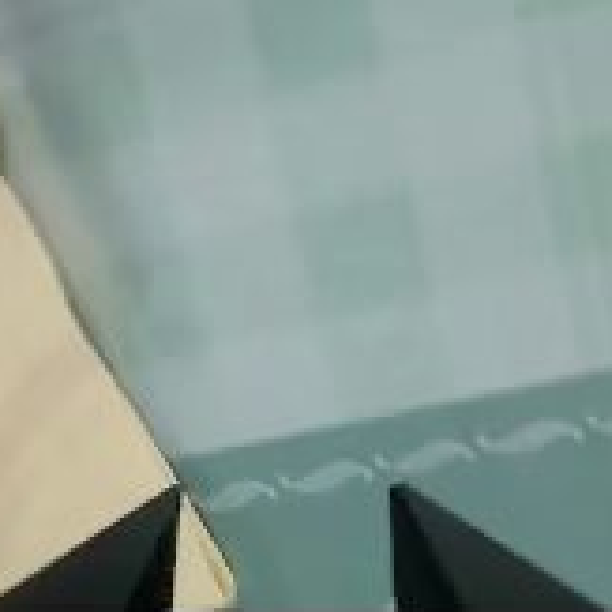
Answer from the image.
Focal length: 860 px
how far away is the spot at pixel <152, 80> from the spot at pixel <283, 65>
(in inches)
~1.9 in.
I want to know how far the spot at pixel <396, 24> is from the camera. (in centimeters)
~30.1 cm.
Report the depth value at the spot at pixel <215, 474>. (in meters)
~0.340 m.
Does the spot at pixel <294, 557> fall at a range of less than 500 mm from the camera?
Yep.
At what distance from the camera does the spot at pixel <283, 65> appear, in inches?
~12.2 in.
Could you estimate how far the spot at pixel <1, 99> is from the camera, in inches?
~13.0 in.
